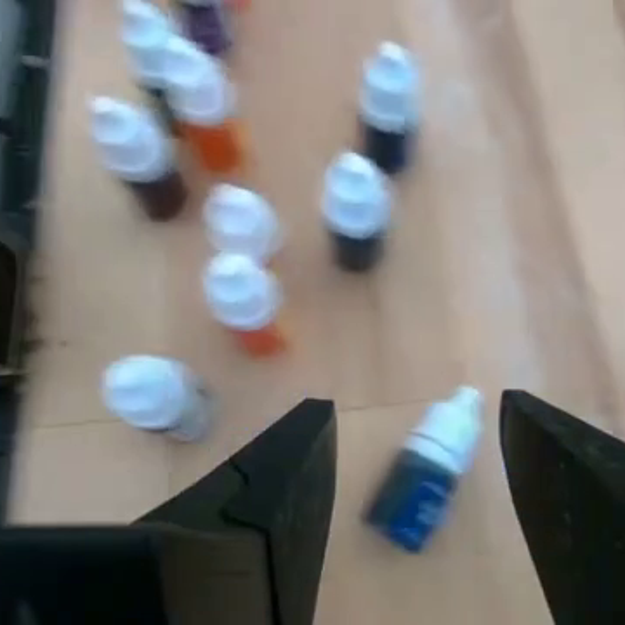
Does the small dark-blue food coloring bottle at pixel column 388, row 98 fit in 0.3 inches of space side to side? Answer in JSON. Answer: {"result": false}
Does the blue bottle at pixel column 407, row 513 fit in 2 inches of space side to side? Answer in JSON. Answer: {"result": true}
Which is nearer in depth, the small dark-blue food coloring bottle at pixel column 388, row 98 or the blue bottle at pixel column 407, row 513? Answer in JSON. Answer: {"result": "blue bottle"}
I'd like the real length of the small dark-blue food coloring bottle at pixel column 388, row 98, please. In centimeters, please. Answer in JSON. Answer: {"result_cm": 4.4}
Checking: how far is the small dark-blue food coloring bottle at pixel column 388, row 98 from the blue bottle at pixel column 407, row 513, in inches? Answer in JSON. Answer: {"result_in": 4.8}
